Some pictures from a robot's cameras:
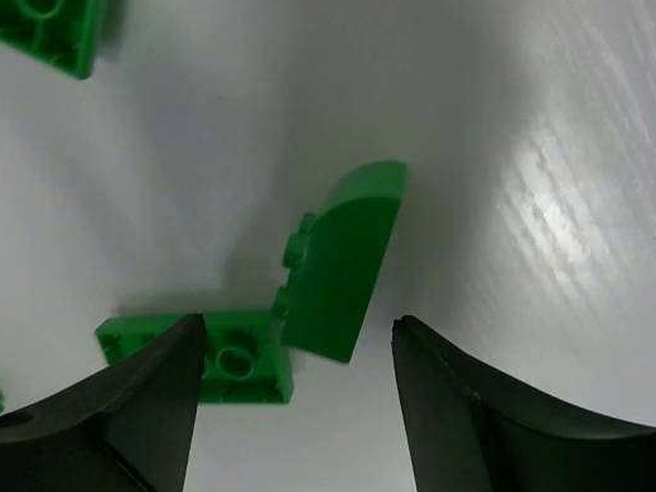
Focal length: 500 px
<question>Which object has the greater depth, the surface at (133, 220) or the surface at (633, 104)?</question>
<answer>the surface at (133, 220)</answer>
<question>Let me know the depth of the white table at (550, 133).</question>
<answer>5 in</answer>
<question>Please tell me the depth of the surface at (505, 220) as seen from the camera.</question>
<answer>5 in</answer>
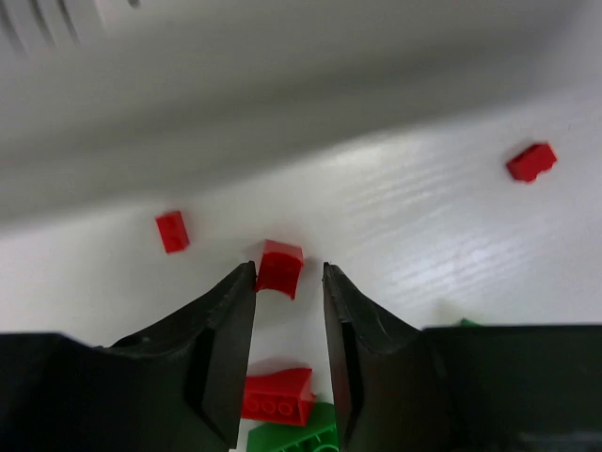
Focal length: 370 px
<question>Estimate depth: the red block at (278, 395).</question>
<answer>6 in</answer>
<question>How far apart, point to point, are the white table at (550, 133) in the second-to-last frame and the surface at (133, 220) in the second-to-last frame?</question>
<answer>5 in</answer>
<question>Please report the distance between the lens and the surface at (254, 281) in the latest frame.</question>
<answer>6 in</answer>
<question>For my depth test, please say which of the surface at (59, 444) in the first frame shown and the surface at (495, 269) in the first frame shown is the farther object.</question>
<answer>the surface at (495, 269) in the first frame shown</answer>
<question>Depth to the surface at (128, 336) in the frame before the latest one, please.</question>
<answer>7 in</answer>
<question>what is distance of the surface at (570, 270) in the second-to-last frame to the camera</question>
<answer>6 in</answer>
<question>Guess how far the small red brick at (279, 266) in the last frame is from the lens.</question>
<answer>6 in</answer>
